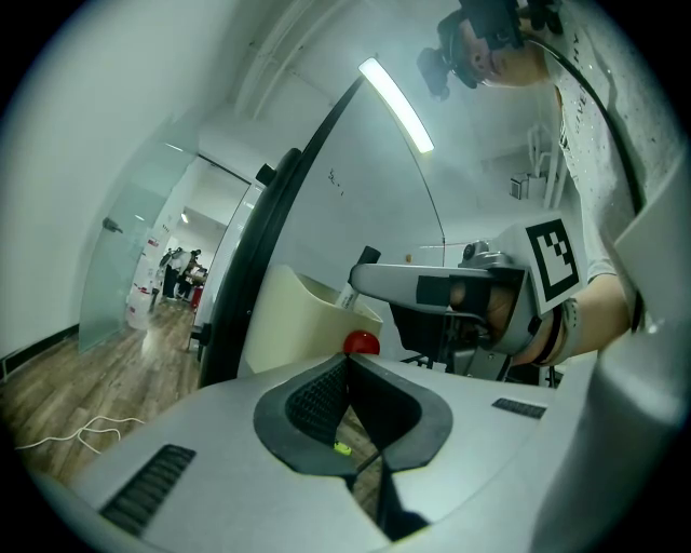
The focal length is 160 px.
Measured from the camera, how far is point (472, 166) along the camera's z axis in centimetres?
214.9

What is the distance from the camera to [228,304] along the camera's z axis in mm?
148

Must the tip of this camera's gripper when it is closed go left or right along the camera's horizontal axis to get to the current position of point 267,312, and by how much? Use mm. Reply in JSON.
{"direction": "left", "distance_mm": 85}

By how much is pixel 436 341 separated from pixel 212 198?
3.002 m

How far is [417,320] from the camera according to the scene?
150 millimetres

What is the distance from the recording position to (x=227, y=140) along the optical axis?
156.4 centimetres

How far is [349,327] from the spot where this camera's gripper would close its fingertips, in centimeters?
3.0

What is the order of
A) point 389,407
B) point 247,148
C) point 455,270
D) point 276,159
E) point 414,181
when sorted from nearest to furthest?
point 389,407
point 455,270
point 414,181
point 247,148
point 276,159

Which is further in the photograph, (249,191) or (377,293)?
(249,191)

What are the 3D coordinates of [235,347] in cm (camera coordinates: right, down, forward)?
(-12.2, 8.1, 15.2)

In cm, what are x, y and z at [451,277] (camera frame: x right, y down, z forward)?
(8.1, 0.2, 11.2)

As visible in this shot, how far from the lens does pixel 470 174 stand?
7.538 feet

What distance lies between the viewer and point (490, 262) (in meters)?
0.101

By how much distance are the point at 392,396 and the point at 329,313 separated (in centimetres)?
7.1

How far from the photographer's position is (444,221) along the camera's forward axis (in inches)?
106.08

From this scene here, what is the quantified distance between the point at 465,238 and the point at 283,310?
3116mm

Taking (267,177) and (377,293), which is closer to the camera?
(377,293)

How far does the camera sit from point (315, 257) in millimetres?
248

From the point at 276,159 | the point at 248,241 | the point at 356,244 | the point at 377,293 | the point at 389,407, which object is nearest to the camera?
the point at 389,407

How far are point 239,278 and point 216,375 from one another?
4.38 inches

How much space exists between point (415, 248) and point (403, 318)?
1.775 ft

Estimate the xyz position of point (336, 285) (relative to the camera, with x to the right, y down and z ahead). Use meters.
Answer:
(-0.018, 0.020, 0.285)

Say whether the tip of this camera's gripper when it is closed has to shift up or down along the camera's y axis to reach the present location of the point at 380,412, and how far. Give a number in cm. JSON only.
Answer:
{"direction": "down", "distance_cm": 2.1}

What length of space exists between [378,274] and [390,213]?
0.373 metres

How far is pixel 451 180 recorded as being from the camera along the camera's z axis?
2.535 metres

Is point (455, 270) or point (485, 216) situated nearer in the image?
point (455, 270)

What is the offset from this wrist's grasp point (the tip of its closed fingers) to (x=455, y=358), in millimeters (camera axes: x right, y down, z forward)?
(88, 21, 9)
